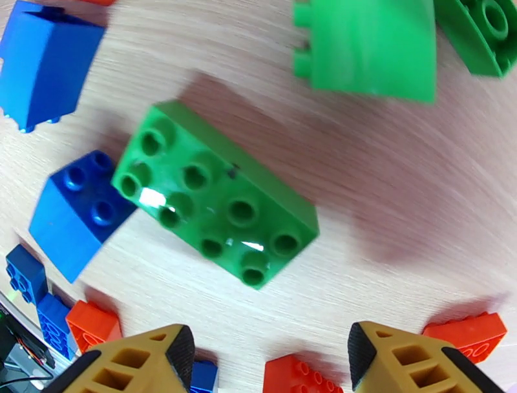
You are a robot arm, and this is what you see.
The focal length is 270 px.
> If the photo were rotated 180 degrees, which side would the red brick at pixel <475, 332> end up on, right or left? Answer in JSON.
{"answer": "left"}
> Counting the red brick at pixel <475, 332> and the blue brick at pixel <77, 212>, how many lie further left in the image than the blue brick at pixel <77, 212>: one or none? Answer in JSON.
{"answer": "none"}
